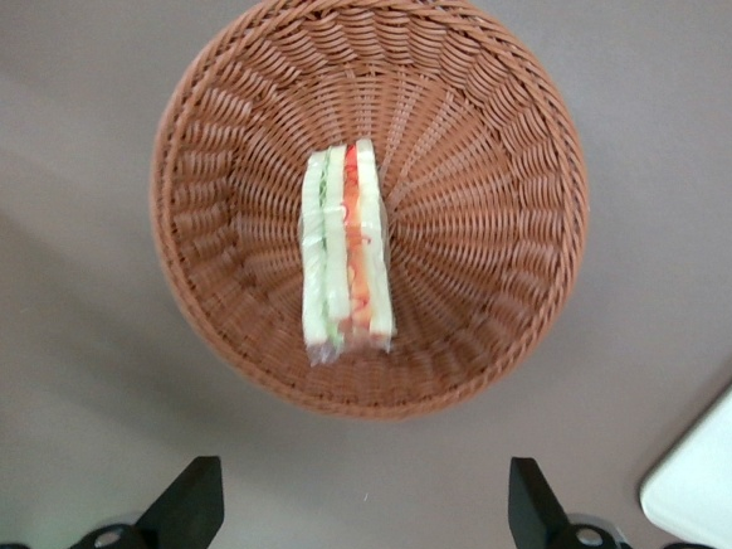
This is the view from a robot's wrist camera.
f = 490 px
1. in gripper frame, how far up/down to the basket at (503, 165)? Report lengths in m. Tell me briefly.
It's 0.122 m up in the gripper's frame.
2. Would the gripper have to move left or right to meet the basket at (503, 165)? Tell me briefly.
Measured against the claw, the basket at (503, 165) lies right.
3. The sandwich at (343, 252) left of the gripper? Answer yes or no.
yes
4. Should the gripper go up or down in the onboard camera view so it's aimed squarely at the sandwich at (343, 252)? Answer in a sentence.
Pointing the TCP at the sandwich at (343, 252) means moving it in the image up.
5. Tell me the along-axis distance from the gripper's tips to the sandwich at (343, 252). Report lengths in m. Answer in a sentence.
In the gripper's forward direction, the gap from the tips to the sandwich at (343, 252) measures 0.139 m.
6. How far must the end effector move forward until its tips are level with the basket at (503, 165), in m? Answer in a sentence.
In the gripper's forward direction, the gap from the tips to the basket at (503, 165) measures 0.212 m.
